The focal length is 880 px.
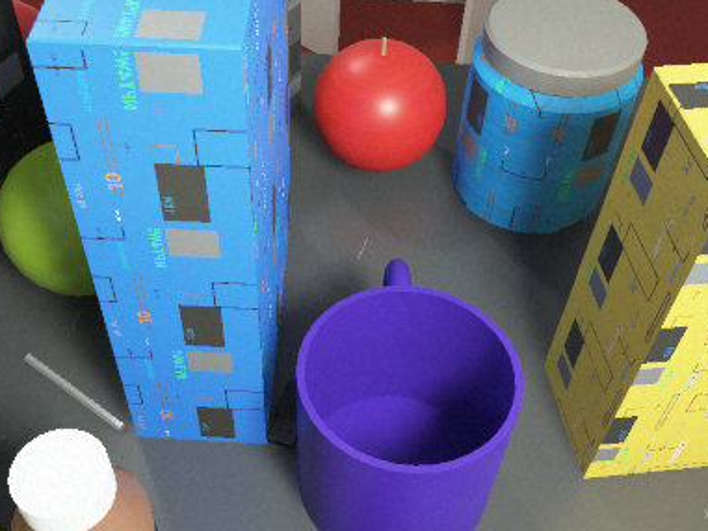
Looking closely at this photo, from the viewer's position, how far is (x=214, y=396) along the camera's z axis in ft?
1.20

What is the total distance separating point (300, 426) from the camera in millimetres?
334

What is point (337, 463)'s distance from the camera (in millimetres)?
313

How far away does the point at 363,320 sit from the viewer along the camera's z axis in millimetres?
361

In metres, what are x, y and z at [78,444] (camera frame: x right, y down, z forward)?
(-0.085, 0.056, 0.266)

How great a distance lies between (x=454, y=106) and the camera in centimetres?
56.1

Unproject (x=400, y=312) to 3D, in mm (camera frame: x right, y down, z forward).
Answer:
(19, 20, 363)

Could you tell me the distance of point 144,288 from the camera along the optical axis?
31.3 cm

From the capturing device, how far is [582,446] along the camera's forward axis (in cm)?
38.8

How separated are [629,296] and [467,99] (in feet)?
0.55

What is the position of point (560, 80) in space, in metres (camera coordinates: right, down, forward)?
(0.094, -0.085, 0.412)

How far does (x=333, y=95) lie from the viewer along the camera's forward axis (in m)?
0.47

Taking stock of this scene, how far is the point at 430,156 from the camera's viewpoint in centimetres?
52.9

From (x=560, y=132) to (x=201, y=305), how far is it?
0.673ft
